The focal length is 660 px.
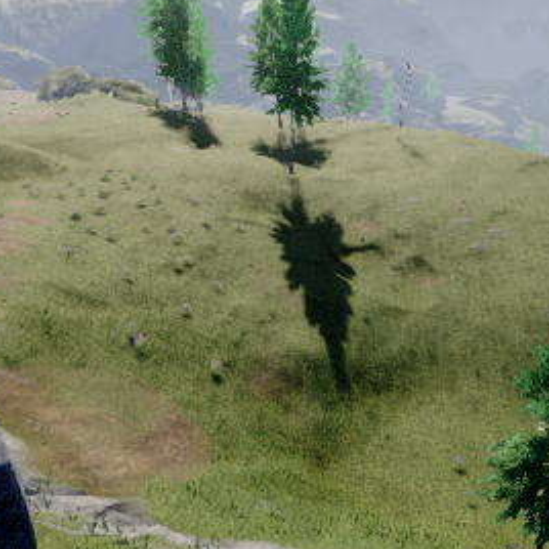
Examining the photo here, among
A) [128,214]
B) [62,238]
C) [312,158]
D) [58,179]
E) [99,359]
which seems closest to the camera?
[99,359]

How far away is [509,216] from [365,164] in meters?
15.8

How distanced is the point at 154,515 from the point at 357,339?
1753cm

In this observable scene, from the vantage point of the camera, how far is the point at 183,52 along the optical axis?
66113 millimetres

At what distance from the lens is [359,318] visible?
36.4 meters

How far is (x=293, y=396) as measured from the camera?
3097 centimetres

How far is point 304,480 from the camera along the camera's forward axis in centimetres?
2602

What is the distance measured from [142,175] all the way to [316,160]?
1543cm

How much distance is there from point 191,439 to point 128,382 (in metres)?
3.82

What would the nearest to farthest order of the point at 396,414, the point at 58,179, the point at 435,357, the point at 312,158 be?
the point at 396,414
the point at 435,357
the point at 58,179
the point at 312,158

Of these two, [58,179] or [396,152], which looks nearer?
[58,179]

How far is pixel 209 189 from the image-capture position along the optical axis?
48.1 meters

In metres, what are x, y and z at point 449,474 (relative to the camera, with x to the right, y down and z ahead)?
(7.54, 8.59, 26.80)

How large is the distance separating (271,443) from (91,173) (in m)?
28.5

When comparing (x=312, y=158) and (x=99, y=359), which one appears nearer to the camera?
(x=99, y=359)

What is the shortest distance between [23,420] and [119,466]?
3737mm

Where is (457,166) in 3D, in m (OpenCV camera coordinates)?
(15.93, -9.22, 54.98)

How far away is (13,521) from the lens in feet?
39.6

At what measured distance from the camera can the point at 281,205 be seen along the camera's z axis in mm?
47747

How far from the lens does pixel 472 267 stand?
134ft

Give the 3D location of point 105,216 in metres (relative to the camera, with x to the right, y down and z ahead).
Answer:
(-9.58, -3.34, 41.98)

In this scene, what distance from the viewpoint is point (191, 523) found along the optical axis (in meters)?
19.6

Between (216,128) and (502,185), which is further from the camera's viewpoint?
(216,128)
